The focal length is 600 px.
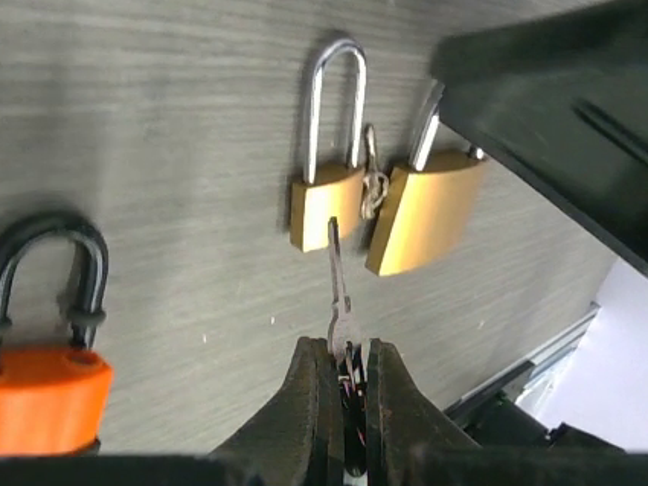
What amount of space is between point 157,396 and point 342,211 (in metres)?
0.10

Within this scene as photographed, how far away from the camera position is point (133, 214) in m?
0.17

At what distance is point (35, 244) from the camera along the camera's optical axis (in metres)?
0.16

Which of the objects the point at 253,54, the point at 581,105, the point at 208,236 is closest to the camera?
the point at 581,105

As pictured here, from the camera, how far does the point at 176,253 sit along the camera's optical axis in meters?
0.19

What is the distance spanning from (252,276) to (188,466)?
0.631ft

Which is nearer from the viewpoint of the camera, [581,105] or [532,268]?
[581,105]

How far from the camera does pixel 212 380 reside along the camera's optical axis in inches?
9.53

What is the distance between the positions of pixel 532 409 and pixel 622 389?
0.13 m

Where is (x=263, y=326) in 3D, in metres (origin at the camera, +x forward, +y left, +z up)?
(0.247, 0.025, -0.035)

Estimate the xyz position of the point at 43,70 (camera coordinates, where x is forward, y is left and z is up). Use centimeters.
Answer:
(13.7, 6.1, 3.8)

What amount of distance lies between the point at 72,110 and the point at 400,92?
4.93 inches

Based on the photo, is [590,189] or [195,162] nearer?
[590,189]

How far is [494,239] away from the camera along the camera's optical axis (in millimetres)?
382

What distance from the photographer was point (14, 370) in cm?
15.8

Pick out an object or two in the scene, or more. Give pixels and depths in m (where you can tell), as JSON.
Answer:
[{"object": "larger brass padlock", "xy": [426, 214], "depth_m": 0.262}, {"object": "small brass padlock", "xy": [328, 206], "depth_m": 0.217}, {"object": "thin silver key", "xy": [337, 290]}]

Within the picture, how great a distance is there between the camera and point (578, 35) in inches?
6.10

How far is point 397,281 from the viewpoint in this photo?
31.3 centimetres
